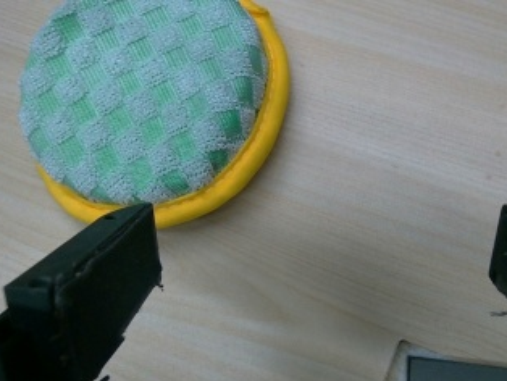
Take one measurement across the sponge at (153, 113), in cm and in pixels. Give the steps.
Physical size: about 10.9 cm
Opposite edges: (20, 113), (283, 113)
Size in pixels = 283 - 20 = 263 px
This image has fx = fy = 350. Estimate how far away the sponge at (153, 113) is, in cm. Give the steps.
Distance = focal length * physical size / size in pixels = 350 * 10.9 / 263 = 14.5 cm
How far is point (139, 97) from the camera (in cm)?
14.1
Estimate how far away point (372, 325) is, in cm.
13.9
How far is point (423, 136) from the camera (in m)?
0.158
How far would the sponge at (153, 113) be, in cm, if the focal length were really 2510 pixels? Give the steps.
Distance = focal length * physical size / size in pixels = 2510 * 10.9 / 263 = 104.0 cm
